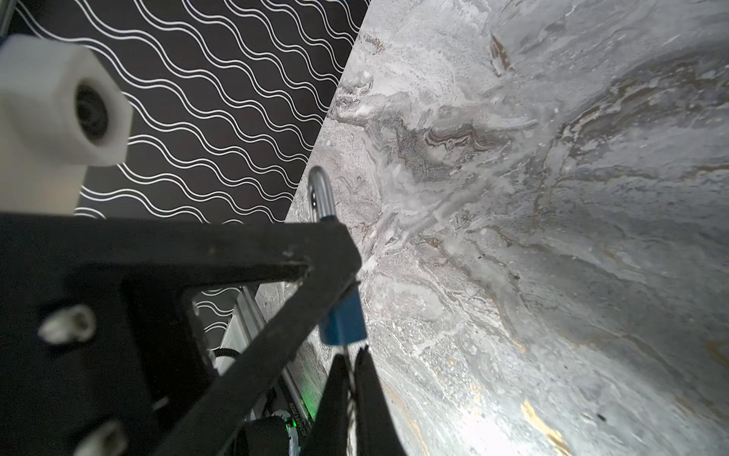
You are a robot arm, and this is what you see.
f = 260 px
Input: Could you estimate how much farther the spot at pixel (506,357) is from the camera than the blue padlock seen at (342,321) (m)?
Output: About 0.100 m.
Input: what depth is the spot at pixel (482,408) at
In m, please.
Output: About 0.179 m.
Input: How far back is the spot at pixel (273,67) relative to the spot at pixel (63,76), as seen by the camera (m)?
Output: About 0.375 m.
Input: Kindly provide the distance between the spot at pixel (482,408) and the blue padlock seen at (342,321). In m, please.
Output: About 0.169 m.
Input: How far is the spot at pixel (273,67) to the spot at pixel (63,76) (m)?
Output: About 0.435 m.
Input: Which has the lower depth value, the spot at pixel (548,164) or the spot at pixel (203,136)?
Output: The spot at pixel (548,164).
